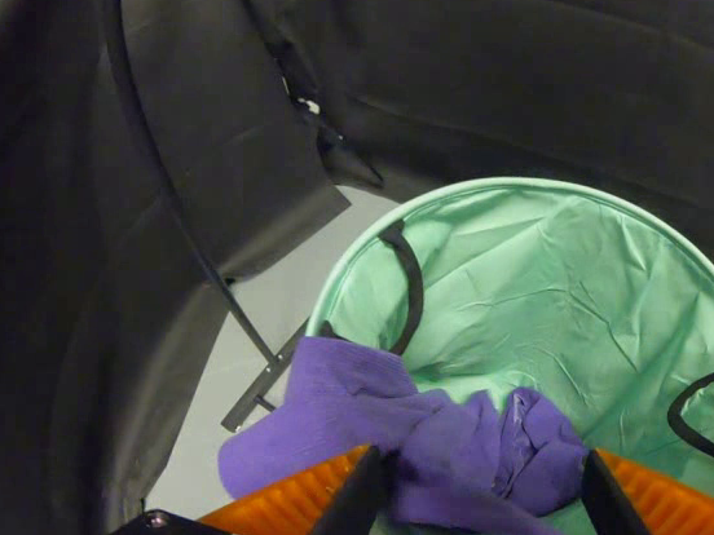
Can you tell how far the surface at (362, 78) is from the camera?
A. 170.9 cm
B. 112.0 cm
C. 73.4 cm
C.
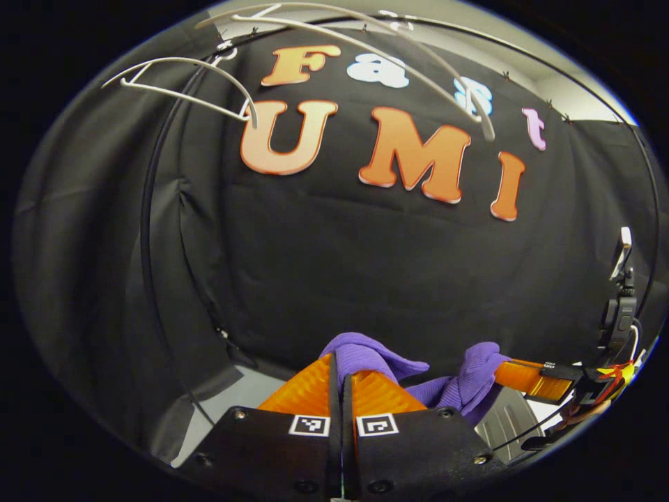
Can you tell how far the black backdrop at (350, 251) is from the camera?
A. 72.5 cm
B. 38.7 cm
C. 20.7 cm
A.
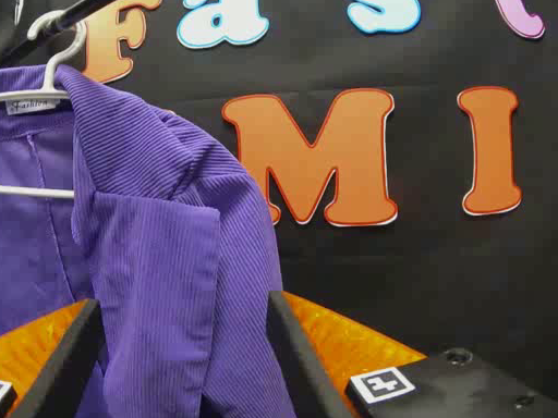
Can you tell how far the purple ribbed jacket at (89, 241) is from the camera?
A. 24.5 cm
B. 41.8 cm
A.
